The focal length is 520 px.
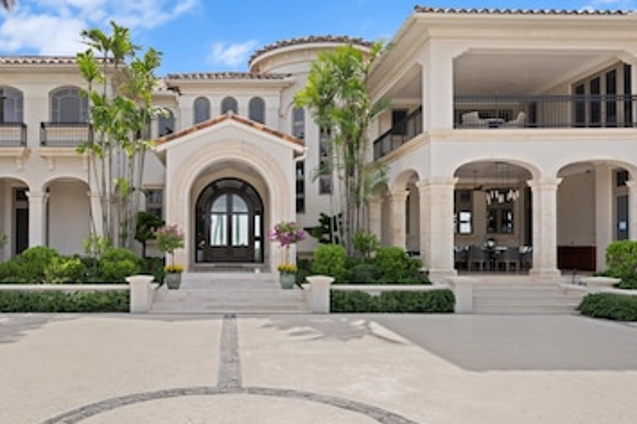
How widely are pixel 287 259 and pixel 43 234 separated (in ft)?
33.2

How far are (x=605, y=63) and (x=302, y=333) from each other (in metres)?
14.7

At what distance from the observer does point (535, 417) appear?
5.30 meters

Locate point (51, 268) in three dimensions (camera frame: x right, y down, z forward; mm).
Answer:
(-7552, 1581, 13491)

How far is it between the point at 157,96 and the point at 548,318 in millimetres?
16345

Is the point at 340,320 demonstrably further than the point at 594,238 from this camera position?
No

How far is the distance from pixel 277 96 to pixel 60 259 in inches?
427

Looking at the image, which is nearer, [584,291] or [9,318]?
[9,318]

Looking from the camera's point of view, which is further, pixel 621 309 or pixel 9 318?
pixel 621 309

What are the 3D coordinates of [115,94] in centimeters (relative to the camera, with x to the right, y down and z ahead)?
(-750, -432, 1828)

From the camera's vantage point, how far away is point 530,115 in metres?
22.0

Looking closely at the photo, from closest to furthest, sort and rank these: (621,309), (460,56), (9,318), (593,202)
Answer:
1. (9,318)
2. (621,309)
3. (460,56)
4. (593,202)

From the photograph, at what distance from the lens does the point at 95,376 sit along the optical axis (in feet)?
19.9

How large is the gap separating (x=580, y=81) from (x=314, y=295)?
534 inches

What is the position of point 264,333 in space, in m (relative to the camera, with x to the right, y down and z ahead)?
(-1.08, 2.33, 9.78)

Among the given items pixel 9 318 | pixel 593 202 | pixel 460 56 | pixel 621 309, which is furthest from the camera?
pixel 593 202

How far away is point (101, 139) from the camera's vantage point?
57.5 ft

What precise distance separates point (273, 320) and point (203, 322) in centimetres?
159

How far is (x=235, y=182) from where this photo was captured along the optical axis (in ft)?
69.8

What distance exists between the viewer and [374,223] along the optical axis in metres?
21.5

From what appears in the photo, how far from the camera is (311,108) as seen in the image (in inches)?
749

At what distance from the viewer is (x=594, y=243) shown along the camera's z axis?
2001cm

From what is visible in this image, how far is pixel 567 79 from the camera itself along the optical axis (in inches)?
815
